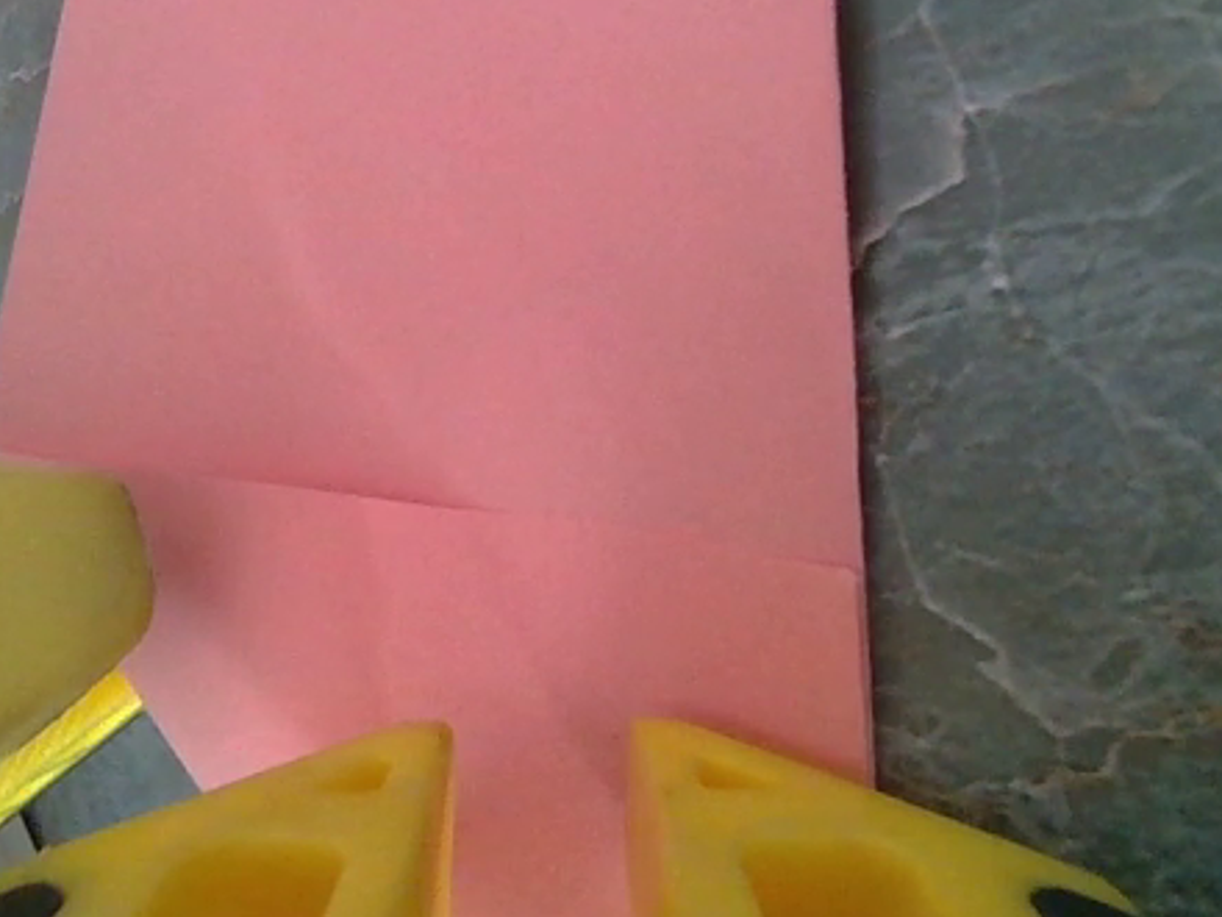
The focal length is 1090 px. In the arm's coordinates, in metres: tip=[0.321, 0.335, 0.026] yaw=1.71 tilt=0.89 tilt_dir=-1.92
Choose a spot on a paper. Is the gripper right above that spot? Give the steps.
Paper: at (429, 254)
Going straight down, the gripper lands at: (582, 756)
Offset right in the picture: about -0.021 m
Offset up in the picture: about 0.045 m
Picture right, in the arm's axes = (cos(yaw), sin(yaw)) = (cos(1.71), sin(1.71)) = (-0.139, 0.990)
Picture up, in the arm's axes = (-sin(yaw), cos(yaw)) = (-0.990, -0.139)
Move = offset right * picture right + offset up * picture up = -0.021 * (-0.139, 0.990) + 0.045 * (-0.990, -0.139) = (-0.042, -0.027) m
New position = tip + move = (0.321, 0.335) + (-0.042, -0.027) = (0.279, 0.308) m
Distance to move = sqrt((-0.042)^2 + (-0.027)^2) = 0.050 m
Lined up (within 0.02 m)? 0.050 >= 0.02, so no
